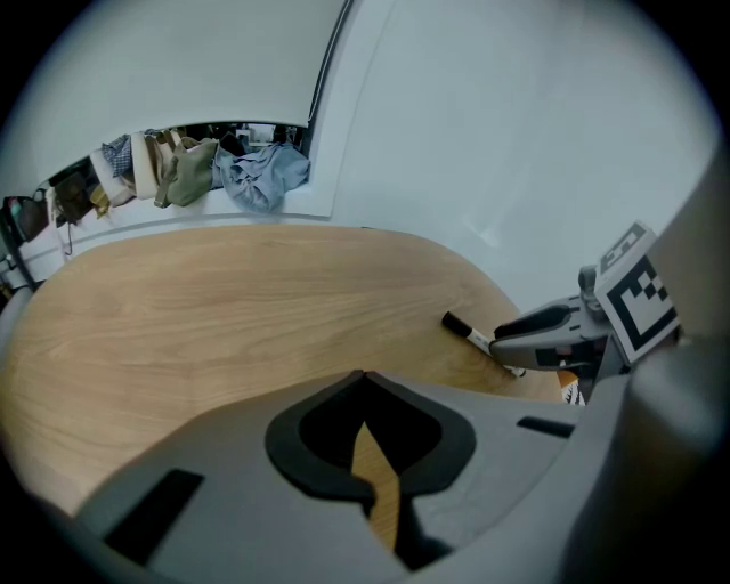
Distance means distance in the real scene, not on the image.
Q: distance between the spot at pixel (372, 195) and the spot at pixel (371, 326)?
~67.6 cm
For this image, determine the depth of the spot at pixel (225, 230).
~21.2 cm
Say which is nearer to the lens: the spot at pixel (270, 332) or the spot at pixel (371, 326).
the spot at pixel (270, 332)
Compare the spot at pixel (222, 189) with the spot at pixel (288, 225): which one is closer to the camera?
the spot at pixel (288, 225)
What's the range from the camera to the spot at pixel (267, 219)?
~60.6 cm
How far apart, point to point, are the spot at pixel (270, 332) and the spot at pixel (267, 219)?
~64.2 cm
